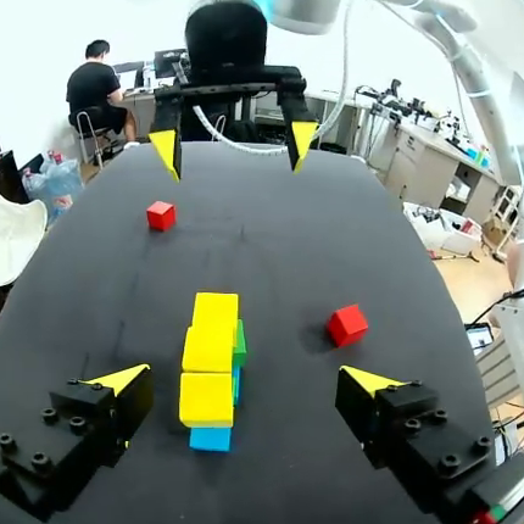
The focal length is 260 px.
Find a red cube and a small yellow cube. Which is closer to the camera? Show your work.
Red cube: pixel (346, 325), depth ≈ 24.2 cm
Small yellow cube: pixel (213, 307), depth ≈ 18.0 cm
Depths: 18.0 < 24.2
Closer to the camera: small yellow cube
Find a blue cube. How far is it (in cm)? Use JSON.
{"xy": [205, 438], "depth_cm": 16.6}
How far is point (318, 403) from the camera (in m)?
0.217
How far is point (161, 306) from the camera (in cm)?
28.2
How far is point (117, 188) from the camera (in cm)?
45.8
